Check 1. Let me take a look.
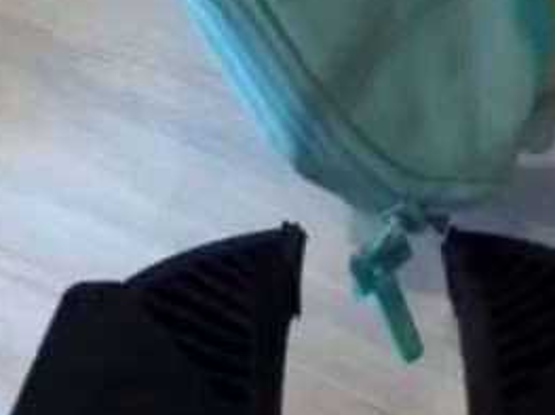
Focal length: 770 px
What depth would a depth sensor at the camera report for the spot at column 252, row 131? Approx. 280 mm.
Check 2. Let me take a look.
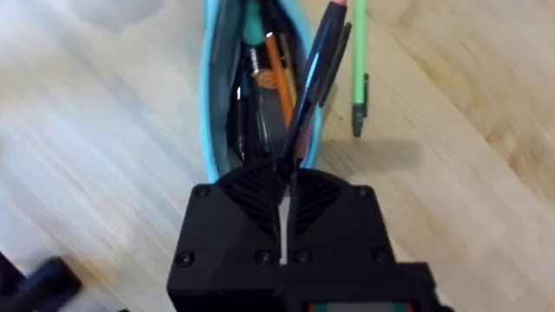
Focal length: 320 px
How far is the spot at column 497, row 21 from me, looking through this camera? Approx. 325 mm.
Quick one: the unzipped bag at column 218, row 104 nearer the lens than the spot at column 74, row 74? Yes.
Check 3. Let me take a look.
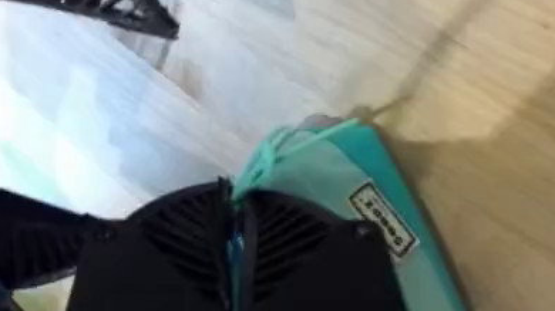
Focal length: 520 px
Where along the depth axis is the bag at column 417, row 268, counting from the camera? Approx. 235 mm.
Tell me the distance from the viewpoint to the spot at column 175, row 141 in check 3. Approx. 327 mm.
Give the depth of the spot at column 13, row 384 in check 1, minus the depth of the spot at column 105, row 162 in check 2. 52 mm.
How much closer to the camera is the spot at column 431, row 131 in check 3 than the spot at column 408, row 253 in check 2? 77 mm.
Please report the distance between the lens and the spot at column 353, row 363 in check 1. Approx. 293 mm.
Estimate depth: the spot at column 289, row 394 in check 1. Approx. 311 mm.
